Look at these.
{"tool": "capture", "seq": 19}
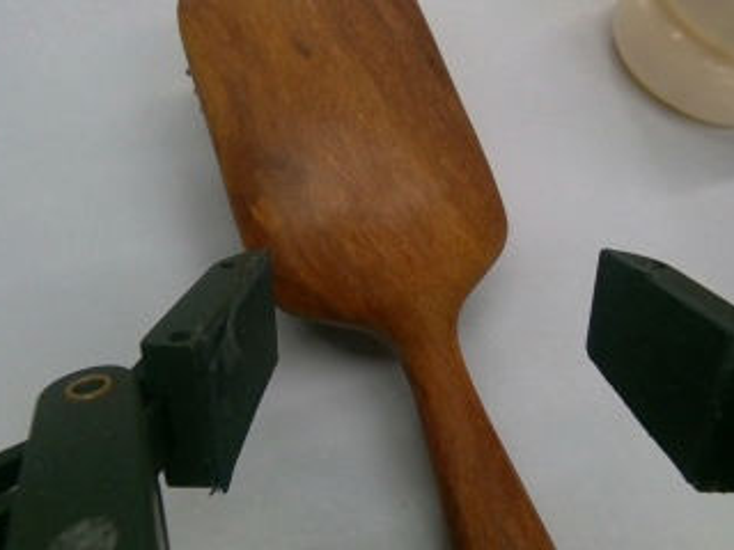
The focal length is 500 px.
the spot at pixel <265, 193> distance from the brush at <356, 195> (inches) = 1.0
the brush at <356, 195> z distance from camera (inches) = 5.8
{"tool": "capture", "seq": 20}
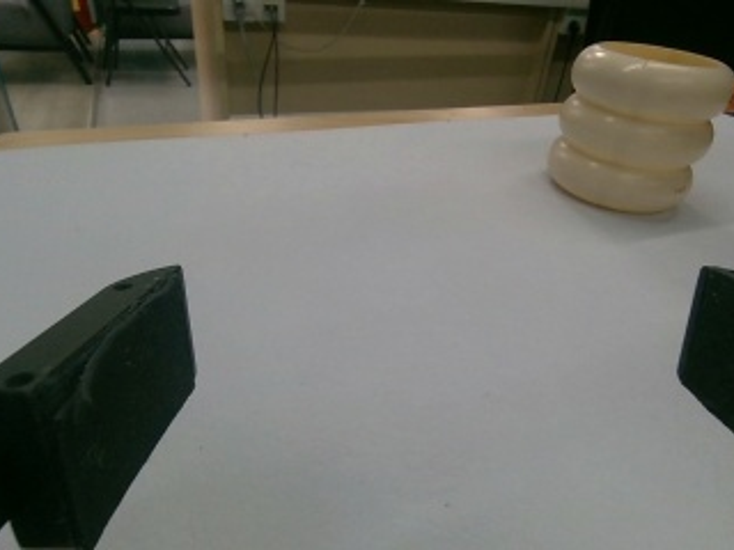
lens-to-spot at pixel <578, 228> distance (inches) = 12.8
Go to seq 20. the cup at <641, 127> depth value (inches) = 12.4
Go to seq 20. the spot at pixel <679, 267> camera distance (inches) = 11.5
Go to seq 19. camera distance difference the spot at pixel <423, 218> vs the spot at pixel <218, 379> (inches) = 3.0
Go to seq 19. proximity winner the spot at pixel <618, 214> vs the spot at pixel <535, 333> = spot at pixel <535, 333>
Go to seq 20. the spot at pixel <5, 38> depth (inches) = 103.2
